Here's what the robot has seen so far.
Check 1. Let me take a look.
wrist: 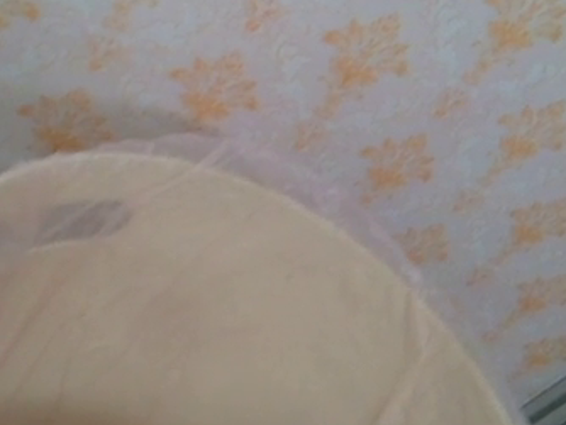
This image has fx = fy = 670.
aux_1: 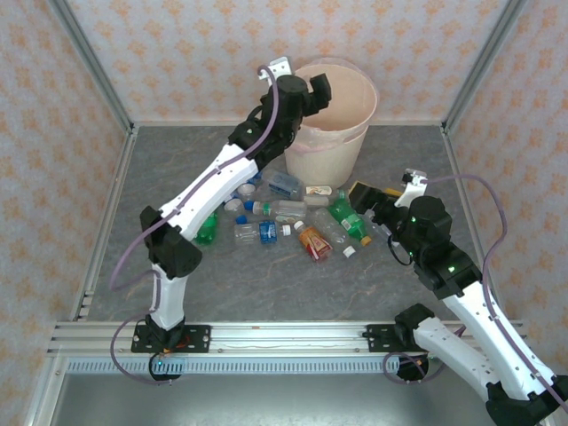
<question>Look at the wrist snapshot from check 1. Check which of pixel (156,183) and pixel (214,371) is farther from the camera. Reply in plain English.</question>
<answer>Pixel (214,371), I'd say.</answer>
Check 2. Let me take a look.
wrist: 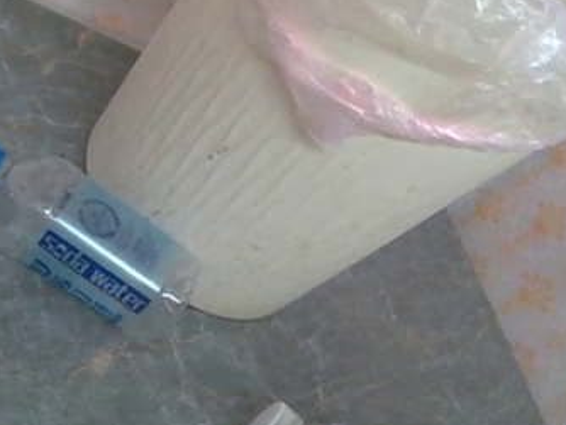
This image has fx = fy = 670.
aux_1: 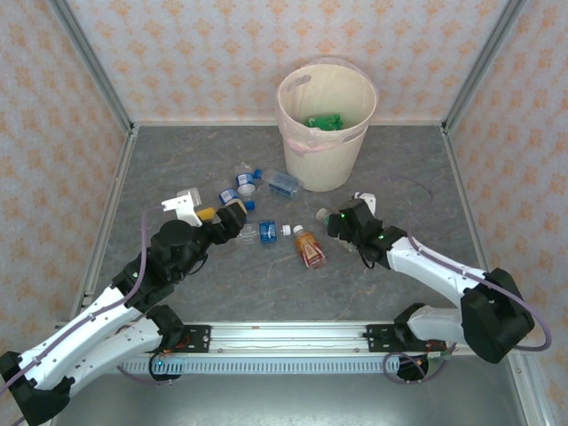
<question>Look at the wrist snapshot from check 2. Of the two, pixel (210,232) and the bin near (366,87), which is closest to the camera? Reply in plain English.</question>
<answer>The bin near (366,87) is the nearer one.</answer>
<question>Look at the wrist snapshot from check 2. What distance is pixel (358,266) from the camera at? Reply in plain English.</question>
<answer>0.69 meters.</answer>
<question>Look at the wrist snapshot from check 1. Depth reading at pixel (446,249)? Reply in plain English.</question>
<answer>I'd say 0.54 meters.</answer>
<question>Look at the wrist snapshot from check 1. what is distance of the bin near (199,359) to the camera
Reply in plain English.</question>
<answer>Depth: 0.39 meters.</answer>
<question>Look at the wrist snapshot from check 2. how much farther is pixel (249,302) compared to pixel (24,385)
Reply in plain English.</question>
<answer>Approximately 0.13 meters.</answer>
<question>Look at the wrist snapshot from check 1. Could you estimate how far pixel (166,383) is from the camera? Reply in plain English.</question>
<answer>0.40 meters, roughly.</answer>
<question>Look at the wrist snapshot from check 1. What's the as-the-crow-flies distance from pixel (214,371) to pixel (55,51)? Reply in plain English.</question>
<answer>Roughly 0.21 meters.</answer>
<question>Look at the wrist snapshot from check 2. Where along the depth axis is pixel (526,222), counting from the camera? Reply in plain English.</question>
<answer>That's 0.92 meters.</answer>
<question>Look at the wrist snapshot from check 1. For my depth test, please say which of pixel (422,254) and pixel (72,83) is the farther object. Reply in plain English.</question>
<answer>I think pixel (422,254).</answer>
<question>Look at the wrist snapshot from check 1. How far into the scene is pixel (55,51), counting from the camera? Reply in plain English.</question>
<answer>0.37 meters, roughly.</answer>
